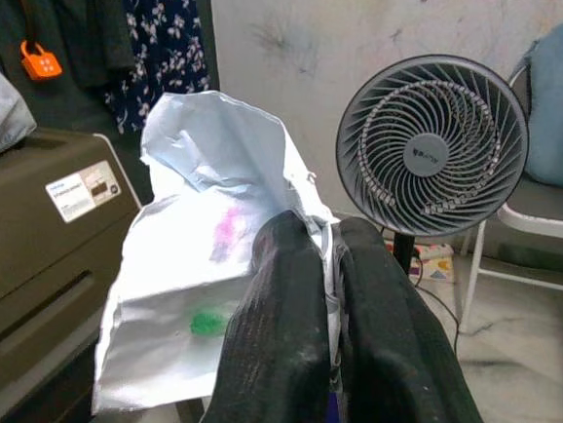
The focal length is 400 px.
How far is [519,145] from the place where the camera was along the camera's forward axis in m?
0.521

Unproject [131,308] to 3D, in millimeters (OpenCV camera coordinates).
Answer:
(-38, 25, 101)

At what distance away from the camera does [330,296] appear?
0.075 metres

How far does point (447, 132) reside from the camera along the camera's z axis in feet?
1.784

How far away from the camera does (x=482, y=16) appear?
3.782 feet

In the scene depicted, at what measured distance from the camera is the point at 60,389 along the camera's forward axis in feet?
1.649

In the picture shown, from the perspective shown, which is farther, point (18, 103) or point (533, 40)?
point (533, 40)

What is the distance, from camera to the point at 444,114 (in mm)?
542

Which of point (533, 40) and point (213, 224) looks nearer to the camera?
point (213, 224)

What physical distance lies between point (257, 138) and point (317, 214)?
3.6cm

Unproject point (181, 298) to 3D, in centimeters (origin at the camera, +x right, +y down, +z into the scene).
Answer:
(-2.6, 2.3, 10.4)

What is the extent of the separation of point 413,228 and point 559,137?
2.447ft

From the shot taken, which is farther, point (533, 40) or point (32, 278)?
point (533, 40)

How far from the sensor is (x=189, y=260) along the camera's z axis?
0.112 m

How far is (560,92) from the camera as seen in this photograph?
3.393ft

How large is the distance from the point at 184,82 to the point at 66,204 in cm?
88.2

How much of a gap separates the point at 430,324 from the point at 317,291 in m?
0.019
